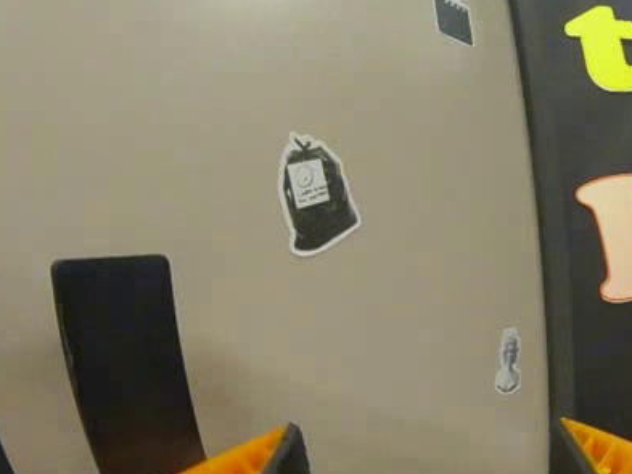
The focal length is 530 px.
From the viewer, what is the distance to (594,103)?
101.8 centimetres

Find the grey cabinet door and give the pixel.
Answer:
[242,172]

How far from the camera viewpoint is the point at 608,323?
91.9cm

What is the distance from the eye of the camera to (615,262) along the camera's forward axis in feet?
3.081

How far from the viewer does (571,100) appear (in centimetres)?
103.2

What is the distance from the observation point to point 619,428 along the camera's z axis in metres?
0.878

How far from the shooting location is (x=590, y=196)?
0.978 m
